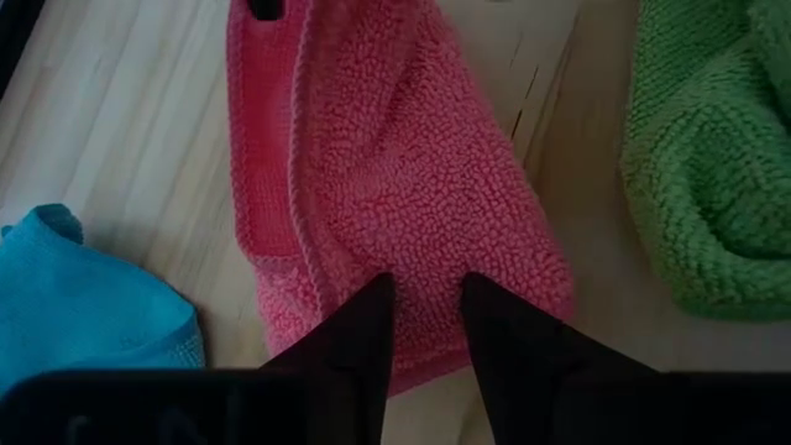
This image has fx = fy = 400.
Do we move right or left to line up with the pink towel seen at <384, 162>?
left
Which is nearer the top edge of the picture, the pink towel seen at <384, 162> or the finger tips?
the pink towel seen at <384, 162>
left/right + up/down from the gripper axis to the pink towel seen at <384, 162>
left by 1.4 cm, up by 3.4 cm
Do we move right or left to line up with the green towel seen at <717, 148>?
right
